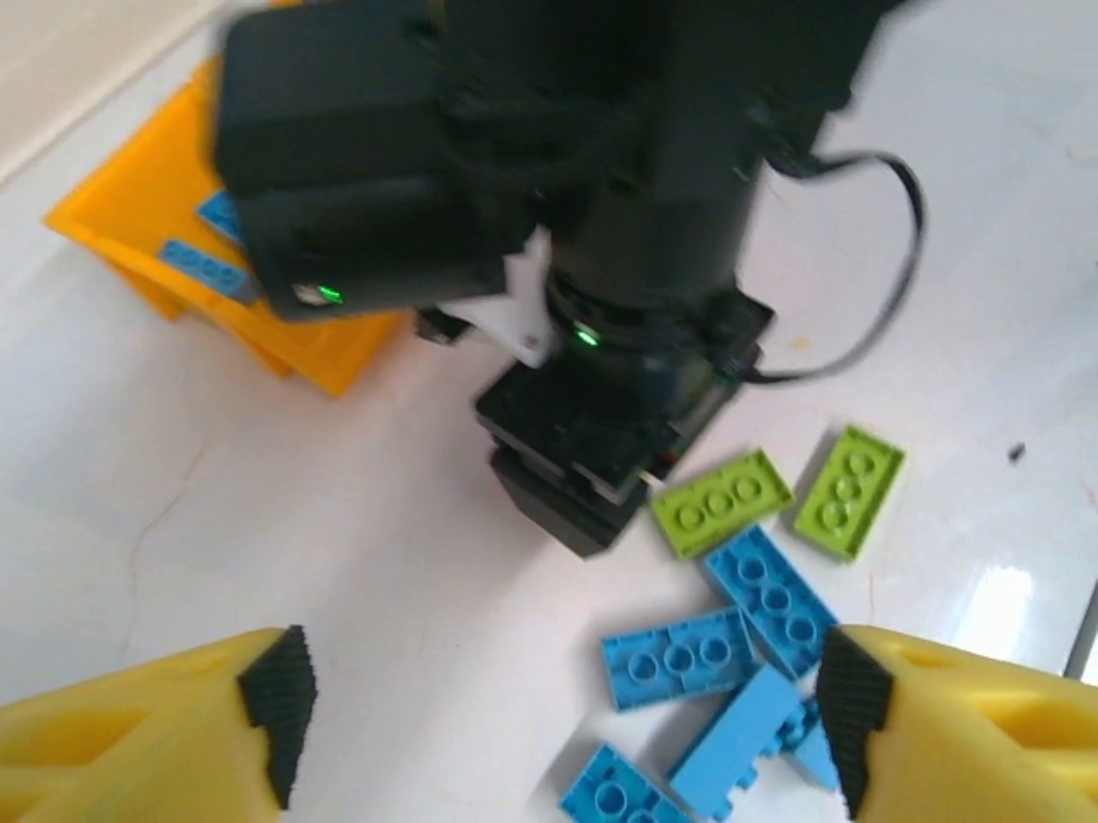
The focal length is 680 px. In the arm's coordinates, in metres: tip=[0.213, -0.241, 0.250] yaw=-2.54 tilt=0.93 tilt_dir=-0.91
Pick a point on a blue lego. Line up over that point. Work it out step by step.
Blue lego: at (742, 732)
Spot straight below the gripper: (602, 729)
Gap right in the picture ~ 0.056 m
Gap up in the picture ~ -0.003 m
Picture right, in the arm's axes = (cos(yaw), sin(yaw)) = (cos(-2.54), sin(-2.54)) = (-0.824, -0.566)
Picture up, in the arm's axes = (-sin(yaw), cos(yaw)) = (0.566, -0.824)
Move = gap right * picture right + gap up * picture up = 0.056 * (-0.824, -0.566) + (-0.003) * (0.566, -0.824) = (-0.048, -0.029) m
Goal = tip + move = (0.213, -0.241) + (-0.048, -0.029) = (0.165, -0.270) m
Length of the move = sqrt((-0.048)**2 + (-0.029)**2) = 0.056 m
Already lined up (within 0.02 m)? 0.056 >= 0.02, so no
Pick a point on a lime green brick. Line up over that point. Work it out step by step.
Lime green brick: at (704, 513)
Spot straight below the gripper: (602, 729)
Gap right in the picture ~ 0.052 m
Gap up in the picture ~ 0.094 m
Picture right, in the arm's axes = (cos(yaw), sin(yaw)) = (cos(-2.54), sin(-2.54)) = (-0.824, -0.566)
Picture up, in the arm's axes = (-sin(yaw), cos(yaw)) = (0.566, -0.824)
Move = gap right * picture right + gap up * picture up = 0.052 * (-0.824, -0.566) + 0.094 * (0.566, -0.824) = (0.010, -0.107) m
Goal = tip + move = (0.213, -0.241) + (0.010, -0.107) = (0.223, -0.348) m
Length of the move = sqrt(0.010**2 + (-0.107)**2) = 0.107 m
Already lined up (within 0.02 m)? 0.107 >= 0.02, so no
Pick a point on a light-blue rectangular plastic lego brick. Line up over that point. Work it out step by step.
Light-blue rectangular plastic lego brick: at (748, 570)
Spot straight below the gripper: (602, 729)
Gap right in the picture ~ 0.071 m
Gap up in the picture ~ 0.066 m
Picture right, in the arm's axes = (cos(yaw), sin(yaw)) = (cos(-2.54), sin(-2.54)) = (-0.824, -0.566)
Picture up, in the arm's axes = (-sin(yaw), cos(yaw)) = (0.566, -0.824)
Move = gap right * picture right + gap up * picture up = 0.071 * (-0.824, -0.566) + 0.066 * (0.566, -0.824) = (-0.021, -0.095) m
Goal = tip + move = (0.213, -0.241) + (-0.021, -0.095) = (0.192, -0.336) m
Length of the move = sqrt((-0.021)**2 + (-0.095)**2) = 0.097 m
Already lined up (within 0.02 m)? 0.097 >= 0.02, so no
